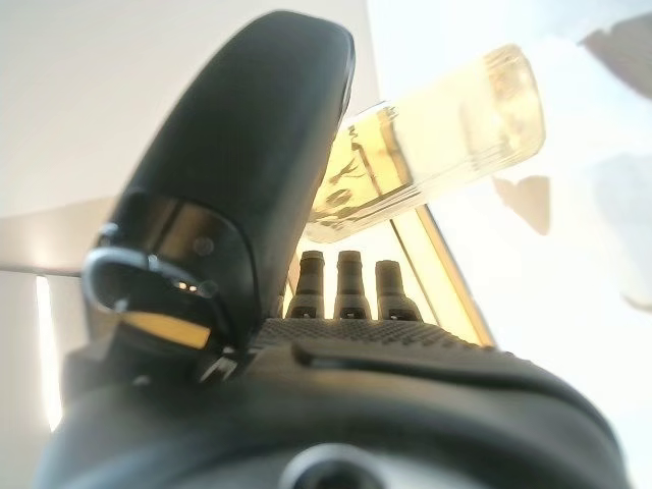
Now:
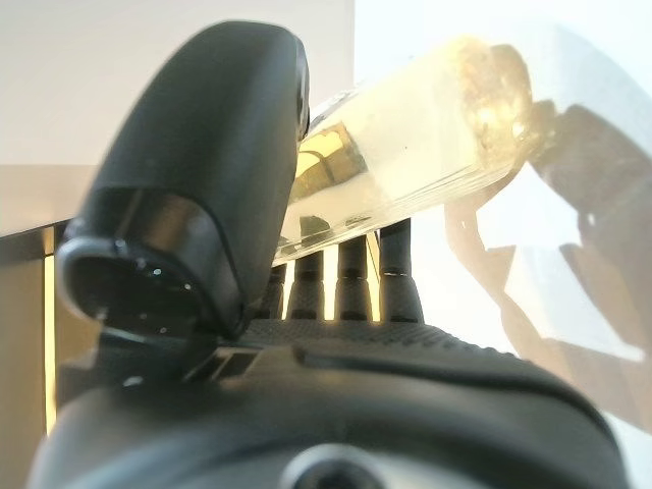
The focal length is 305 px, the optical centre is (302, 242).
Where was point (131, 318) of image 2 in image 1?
on the gripper
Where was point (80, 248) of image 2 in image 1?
moved
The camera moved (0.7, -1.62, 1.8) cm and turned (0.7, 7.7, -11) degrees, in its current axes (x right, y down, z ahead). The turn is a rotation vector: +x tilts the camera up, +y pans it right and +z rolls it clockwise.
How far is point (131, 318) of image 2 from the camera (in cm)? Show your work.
Match in image 1: it moves with the camera, so can't triangulate
Depth ~ 5.4 cm
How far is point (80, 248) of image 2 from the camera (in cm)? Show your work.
Match in image 1: it moved, so can't triangulate
Depth ~ 4.6 cm
